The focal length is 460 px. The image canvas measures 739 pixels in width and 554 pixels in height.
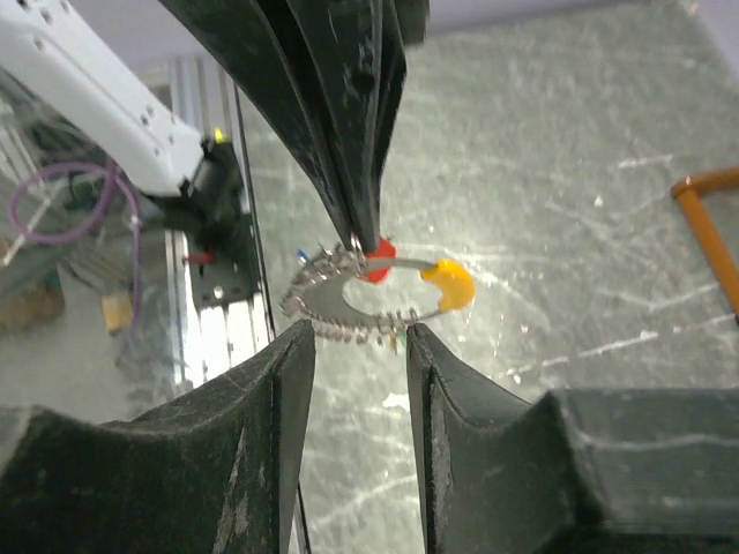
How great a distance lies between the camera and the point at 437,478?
3.30 inches

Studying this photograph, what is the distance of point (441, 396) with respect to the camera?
8.3 centimetres

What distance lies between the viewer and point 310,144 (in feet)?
0.482

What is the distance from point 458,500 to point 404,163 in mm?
568

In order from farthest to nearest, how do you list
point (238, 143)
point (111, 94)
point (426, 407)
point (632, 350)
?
point (238, 143)
point (632, 350)
point (111, 94)
point (426, 407)

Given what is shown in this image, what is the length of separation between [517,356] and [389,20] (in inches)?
17.55

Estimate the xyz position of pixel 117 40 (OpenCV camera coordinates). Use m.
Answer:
(-0.362, -0.323, 0.622)

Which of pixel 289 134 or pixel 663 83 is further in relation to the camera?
pixel 663 83

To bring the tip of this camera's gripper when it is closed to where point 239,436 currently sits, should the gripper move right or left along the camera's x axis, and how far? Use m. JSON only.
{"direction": "left", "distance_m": 0.018}

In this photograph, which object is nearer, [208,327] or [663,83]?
[208,327]

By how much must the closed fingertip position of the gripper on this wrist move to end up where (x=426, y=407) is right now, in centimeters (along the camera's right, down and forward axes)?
(1.3, 1.2, -5.2)

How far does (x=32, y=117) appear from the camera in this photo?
647 millimetres

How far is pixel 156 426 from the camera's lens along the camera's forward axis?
66 mm

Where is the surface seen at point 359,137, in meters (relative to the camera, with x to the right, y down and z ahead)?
(-0.006, -0.043, 0.143)

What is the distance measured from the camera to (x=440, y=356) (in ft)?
0.351

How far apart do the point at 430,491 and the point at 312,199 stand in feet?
1.716

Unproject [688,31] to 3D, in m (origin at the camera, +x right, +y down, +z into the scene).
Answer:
(0.478, -0.373, 0.692)

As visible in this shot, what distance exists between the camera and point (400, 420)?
49.0 centimetres

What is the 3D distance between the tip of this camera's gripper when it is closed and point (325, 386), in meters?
0.374

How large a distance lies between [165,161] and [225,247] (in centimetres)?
16.8

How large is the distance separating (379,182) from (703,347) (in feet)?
1.716

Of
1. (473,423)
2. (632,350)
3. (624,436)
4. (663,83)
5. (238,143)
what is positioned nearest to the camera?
(624,436)

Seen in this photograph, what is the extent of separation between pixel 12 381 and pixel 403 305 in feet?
1.492

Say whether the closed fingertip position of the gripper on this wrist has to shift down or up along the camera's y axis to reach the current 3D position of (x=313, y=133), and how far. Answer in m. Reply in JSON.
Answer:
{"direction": "up", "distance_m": 0.061}

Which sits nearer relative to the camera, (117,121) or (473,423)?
(473,423)

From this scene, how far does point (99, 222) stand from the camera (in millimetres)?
576

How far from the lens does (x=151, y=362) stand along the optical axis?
51.5cm
